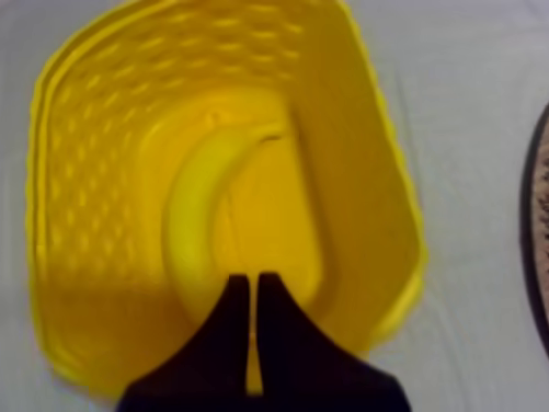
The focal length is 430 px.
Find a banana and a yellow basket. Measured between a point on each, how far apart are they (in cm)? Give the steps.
Banana: at (214, 162), depth ≈ 30.8 cm
Yellow basket: at (173, 60), depth ≈ 28.2 cm
Offset in the image plane ≈ 7.5 cm
Depth offset = 30.8 − 28.2 = 2.6 cm
Straight-line distance = √(offset in the image plane² + depth offset²) = √(7.5² + 2.6²) = 7.9 cm
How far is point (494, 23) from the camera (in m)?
0.313
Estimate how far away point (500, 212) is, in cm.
27.1
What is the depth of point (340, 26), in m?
0.215
